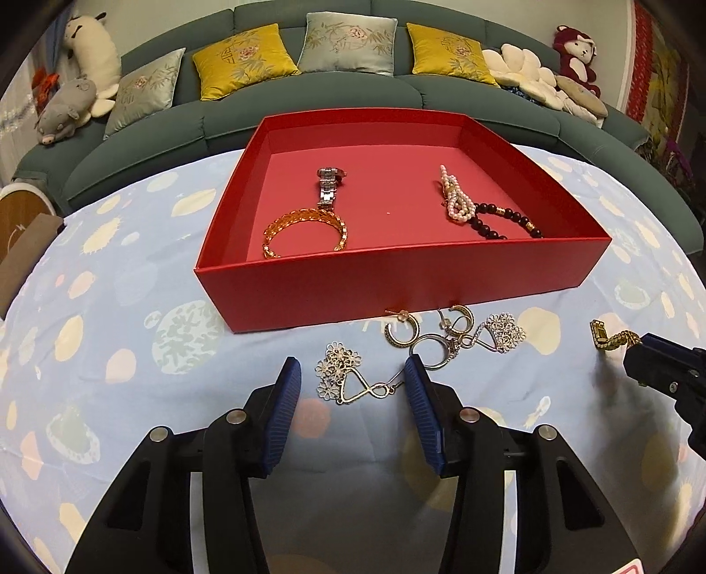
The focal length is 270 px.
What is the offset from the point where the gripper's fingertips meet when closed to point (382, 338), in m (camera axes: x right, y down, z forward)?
(0.014, -0.014, 0.004)

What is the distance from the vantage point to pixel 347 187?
0.22 m

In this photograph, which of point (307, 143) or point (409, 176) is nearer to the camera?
point (409, 176)

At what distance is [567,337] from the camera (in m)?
0.13

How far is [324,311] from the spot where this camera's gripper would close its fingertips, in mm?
31

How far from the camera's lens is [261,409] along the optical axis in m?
0.08

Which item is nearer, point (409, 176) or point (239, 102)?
point (409, 176)

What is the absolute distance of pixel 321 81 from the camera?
713mm

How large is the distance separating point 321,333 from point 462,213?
14.0cm

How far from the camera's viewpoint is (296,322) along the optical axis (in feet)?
0.44

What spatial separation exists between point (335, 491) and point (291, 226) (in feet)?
0.55

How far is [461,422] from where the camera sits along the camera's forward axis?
0.07m

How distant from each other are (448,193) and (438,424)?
18.9 centimetres

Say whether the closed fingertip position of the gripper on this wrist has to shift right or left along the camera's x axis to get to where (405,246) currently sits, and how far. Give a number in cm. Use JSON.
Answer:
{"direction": "right", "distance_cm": 2.0}

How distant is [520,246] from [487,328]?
0.05 m

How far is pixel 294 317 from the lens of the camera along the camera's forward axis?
0.13m

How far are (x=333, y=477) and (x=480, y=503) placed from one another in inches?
2.64

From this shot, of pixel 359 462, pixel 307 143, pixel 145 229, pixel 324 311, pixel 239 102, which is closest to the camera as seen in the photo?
pixel 359 462

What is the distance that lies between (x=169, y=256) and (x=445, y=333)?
0.660 feet

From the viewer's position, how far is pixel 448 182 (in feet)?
0.69

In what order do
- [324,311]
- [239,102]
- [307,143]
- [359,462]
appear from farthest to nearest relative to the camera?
[239,102] → [307,143] → [324,311] → [359,462]

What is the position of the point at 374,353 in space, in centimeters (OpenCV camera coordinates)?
(0.9, 2.7, 12.9)

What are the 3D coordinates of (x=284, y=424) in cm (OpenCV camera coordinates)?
(-2.5, 4.6, 8.9)

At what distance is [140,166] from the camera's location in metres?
0.61

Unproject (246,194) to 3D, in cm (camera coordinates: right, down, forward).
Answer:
(-7.8, -7.4, 17.6)

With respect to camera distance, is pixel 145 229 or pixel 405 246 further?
pixel 145 229

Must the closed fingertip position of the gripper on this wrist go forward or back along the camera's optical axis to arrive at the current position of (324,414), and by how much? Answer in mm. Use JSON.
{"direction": "back", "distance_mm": 20}
